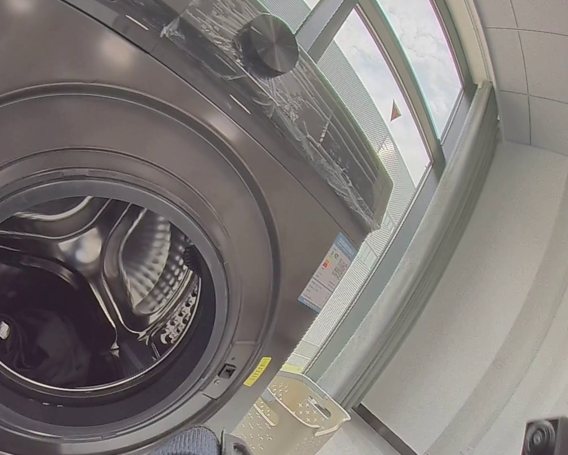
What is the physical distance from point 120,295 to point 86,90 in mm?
443

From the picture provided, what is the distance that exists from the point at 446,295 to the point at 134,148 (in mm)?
2556

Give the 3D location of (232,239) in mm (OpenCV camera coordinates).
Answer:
(-55, 12, 306)

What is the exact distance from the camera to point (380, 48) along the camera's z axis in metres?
1.503

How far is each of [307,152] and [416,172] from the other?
2060 millimetres

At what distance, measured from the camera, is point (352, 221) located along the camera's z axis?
41.0 cm

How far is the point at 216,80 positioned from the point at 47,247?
41.4cm

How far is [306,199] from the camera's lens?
348 mm

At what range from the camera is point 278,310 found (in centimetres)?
37.4

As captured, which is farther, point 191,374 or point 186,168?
point 191,374

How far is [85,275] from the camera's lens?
17.51 inches

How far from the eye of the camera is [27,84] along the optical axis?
15.2cm

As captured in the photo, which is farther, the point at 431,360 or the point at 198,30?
the point at 431,360

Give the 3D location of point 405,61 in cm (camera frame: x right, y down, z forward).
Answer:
(73.5, -97.8, 160.5)

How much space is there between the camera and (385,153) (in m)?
1.796

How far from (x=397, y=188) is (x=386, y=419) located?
5.721 feet

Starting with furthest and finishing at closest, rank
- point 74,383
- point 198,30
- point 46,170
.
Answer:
1. point 74,383
2. point 198,30
3. point 46,170

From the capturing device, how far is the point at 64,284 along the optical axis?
1.369 feet

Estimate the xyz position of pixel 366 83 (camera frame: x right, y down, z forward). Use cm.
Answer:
(45.8, -76.7, 151.6)

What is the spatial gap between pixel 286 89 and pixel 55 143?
21.8 cm

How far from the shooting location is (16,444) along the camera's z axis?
0.173 metres

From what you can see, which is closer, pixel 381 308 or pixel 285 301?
pixel 285 301

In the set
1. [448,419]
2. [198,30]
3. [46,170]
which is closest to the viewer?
[46,170]
